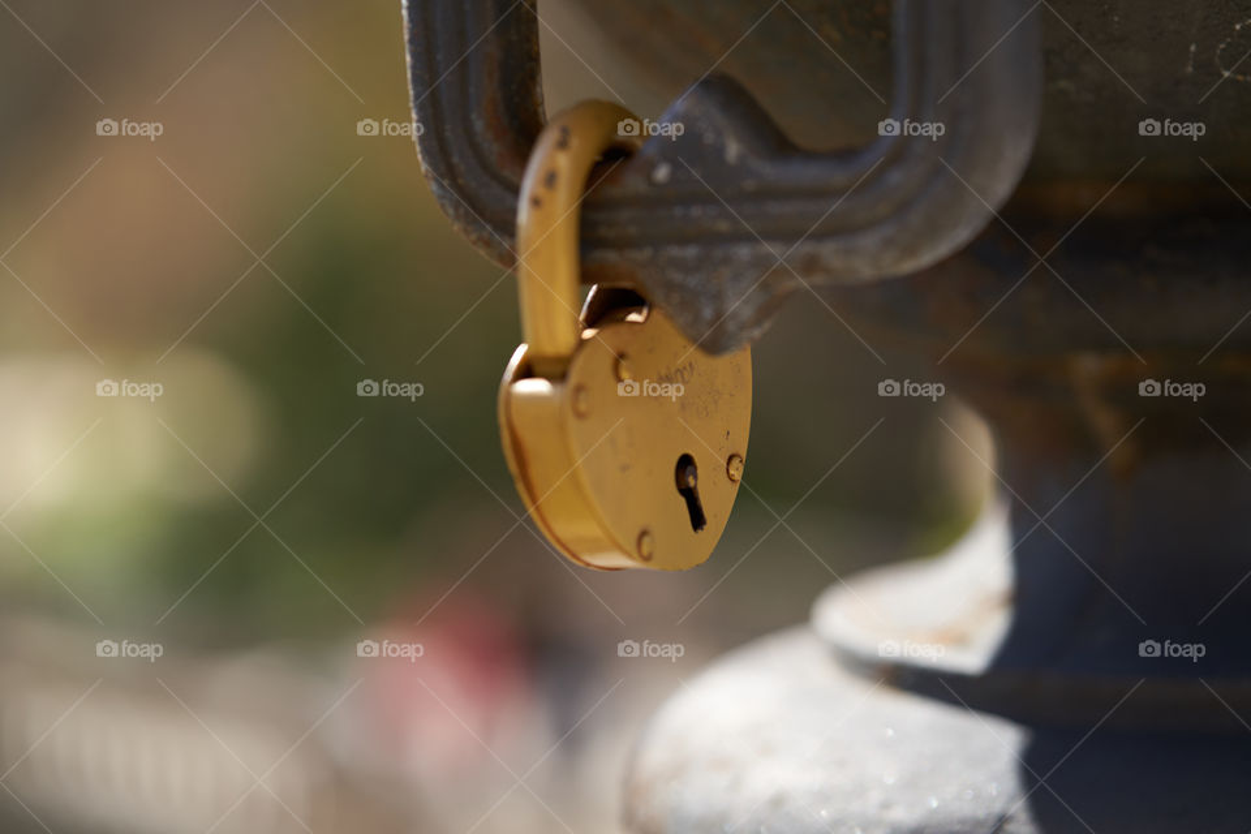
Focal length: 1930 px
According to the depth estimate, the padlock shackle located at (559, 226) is 314 millimetres from the camera.
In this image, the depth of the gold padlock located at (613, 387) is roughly 322 millimetres.
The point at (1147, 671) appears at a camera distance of 394 millimetres.
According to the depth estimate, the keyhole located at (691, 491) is 345 millimetres from the camera.
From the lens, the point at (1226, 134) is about 368 millimetres away.
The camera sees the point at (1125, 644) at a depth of 405 millimetres.
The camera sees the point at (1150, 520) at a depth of 420 millimetres.
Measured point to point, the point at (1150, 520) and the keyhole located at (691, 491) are 127 millimetres apart.
